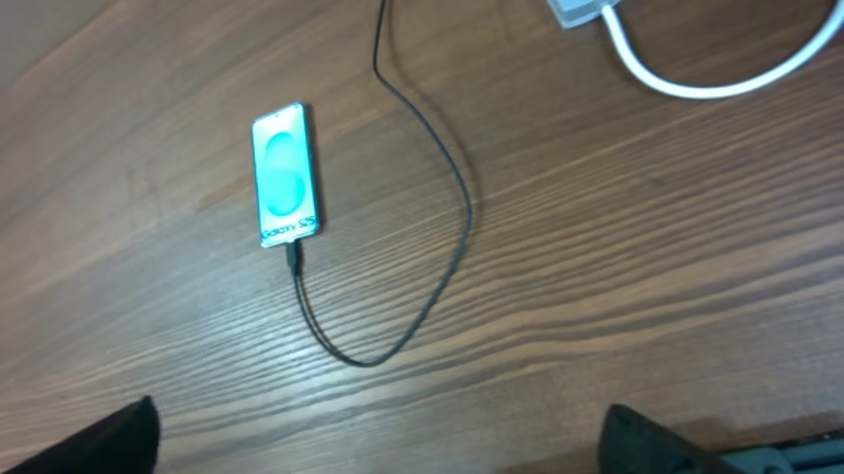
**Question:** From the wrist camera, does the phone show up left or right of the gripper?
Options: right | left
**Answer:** left

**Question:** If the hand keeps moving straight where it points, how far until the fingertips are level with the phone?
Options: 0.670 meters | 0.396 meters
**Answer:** 0.396 meters

